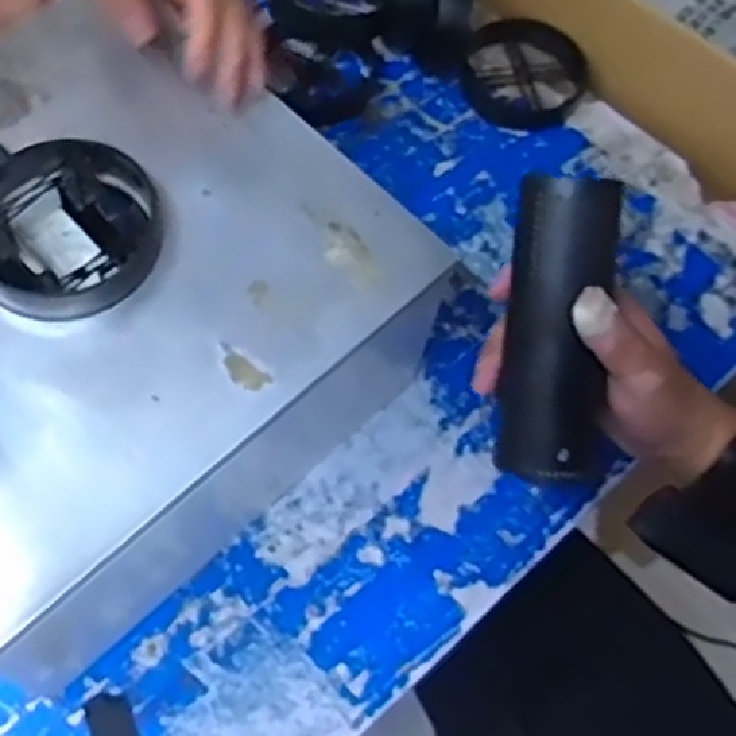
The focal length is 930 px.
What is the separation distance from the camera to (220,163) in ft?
1.66

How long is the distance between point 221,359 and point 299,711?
222 mm

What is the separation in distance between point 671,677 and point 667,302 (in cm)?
26.3

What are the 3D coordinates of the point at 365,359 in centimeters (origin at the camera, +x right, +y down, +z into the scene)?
(-0.2, -0.7, 64.6)

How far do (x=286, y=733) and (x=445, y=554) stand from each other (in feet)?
0.46

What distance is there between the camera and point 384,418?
2.085 feet

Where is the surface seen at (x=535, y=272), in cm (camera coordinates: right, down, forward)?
(9.0, -5.2, 51.2)

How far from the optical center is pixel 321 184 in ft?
1.67

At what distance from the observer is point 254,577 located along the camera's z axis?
1.902ft

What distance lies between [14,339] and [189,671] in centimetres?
22.6

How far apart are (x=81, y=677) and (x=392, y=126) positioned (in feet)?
1.50

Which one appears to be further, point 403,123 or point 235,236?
point 403,123

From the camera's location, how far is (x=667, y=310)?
27.21 inches

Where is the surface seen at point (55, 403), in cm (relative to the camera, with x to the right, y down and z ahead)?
(-15.1, 1.7, 44.2)

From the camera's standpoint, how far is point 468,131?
739 millimetres

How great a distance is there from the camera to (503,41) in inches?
30.44

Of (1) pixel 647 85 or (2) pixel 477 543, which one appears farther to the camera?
(1) pixel 647 85

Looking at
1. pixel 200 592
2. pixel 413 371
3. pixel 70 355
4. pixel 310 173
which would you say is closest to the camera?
pixel 70 355

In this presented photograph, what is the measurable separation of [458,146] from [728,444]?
31.6 centimetres

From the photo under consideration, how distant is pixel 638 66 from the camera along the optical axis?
0.75 metres

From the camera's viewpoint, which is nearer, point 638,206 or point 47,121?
point 47,121

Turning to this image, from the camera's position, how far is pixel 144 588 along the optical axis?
1.853ft

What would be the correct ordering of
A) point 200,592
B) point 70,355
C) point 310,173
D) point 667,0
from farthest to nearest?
point 667,0
point 200,592
point 310,173
point 70,355
